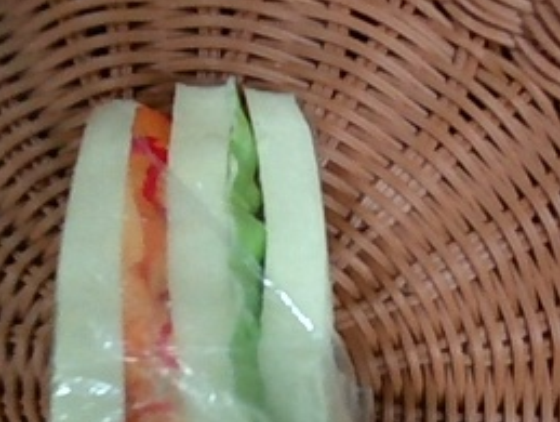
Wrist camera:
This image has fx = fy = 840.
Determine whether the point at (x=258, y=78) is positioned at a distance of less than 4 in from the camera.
Nope.
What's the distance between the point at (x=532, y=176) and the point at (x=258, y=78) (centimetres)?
Approximately 7.0 cm.
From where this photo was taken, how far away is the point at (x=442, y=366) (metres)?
Approximately 0.208 m.
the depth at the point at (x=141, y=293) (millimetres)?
Approximately 141 mm.
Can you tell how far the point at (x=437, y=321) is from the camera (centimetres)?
Approximately 20.7 cm.
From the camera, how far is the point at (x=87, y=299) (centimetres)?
Approximately 14.2 cm.
